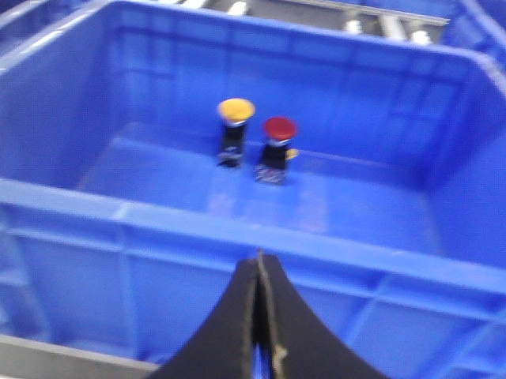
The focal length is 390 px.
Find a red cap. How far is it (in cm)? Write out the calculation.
Pixel: (280, 128)
Edges: (264, 128), (296, 128)
Span in the image = 296 - 264 = 32 px
Actual span ~ 3.6 cm
Depth = focal length * actual span / span in the image = 390 * 3.6 / 32 = 43.9 cm
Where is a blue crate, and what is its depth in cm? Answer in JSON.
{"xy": [127, 230], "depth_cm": 20.1}
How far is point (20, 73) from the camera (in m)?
0.30
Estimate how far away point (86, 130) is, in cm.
42.3
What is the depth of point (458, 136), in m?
0.43
